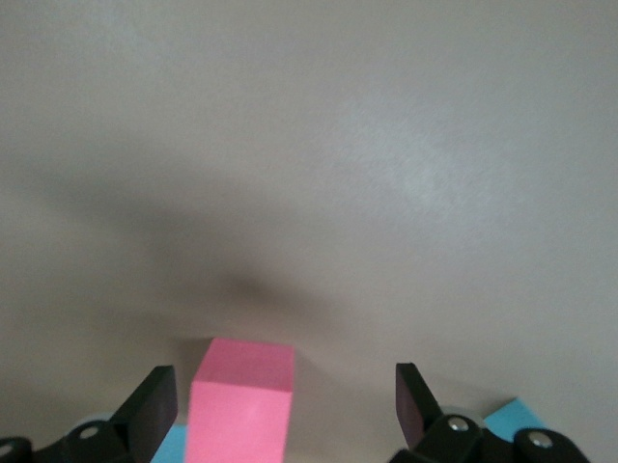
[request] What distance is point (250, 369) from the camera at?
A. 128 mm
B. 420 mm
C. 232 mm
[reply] C
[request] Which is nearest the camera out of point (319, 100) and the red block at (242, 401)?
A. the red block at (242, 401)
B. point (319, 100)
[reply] A
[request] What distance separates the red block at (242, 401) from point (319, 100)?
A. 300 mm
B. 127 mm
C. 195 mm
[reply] C
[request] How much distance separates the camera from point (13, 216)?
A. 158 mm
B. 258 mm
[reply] B
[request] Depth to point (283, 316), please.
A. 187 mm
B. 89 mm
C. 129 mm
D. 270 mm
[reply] D
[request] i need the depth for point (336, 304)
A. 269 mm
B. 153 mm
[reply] A
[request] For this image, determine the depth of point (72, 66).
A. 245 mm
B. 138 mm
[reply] A
